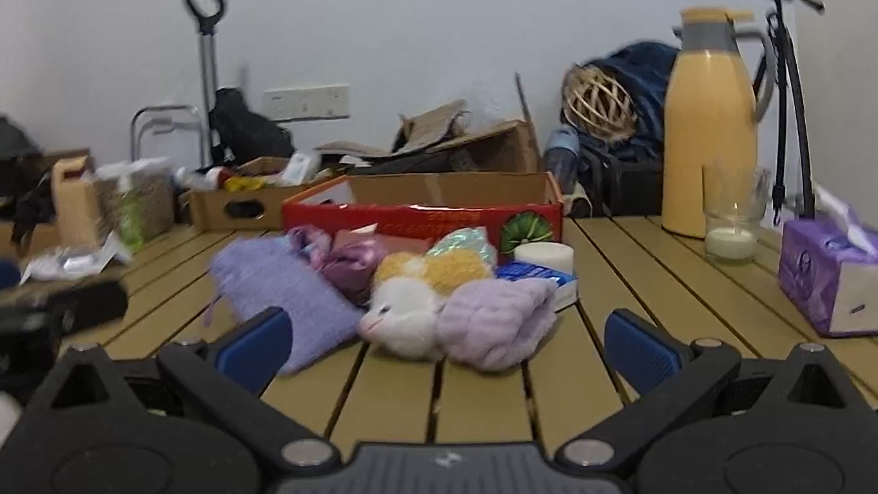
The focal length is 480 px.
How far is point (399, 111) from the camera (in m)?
1.27
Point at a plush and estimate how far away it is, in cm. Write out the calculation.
Position in the image: (412, 300)
Opposite edges: (363, 316), (436, 319)
Apparent size = sqrt((436 - 363)^2 + (319 - 316)^2) = 73 px
Physical size ≈ 5.3 cm
Distance from the camera = focal length * physical size / apparent size = 480 * 5.3 / 73 = 34.8 cm
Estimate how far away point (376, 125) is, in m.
1.28
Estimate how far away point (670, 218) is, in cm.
60.9
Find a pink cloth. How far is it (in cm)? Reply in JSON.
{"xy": [351, 264], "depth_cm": 40.4}
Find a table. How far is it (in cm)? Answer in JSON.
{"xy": [487, 404], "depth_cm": 27.4}
